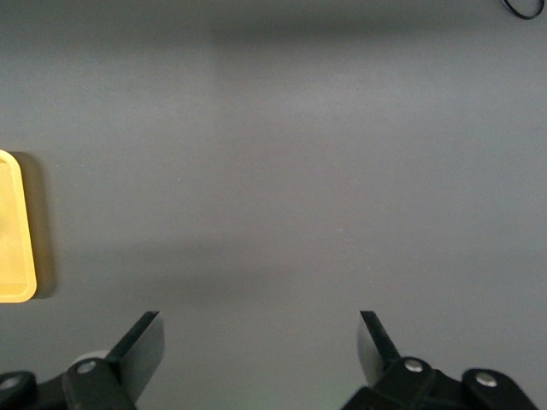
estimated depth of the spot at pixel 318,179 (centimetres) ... 56
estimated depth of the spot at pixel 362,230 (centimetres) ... 58
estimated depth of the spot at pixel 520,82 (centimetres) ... 54
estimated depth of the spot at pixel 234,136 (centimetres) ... 55
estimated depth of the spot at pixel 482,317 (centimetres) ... 61
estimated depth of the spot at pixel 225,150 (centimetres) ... 55
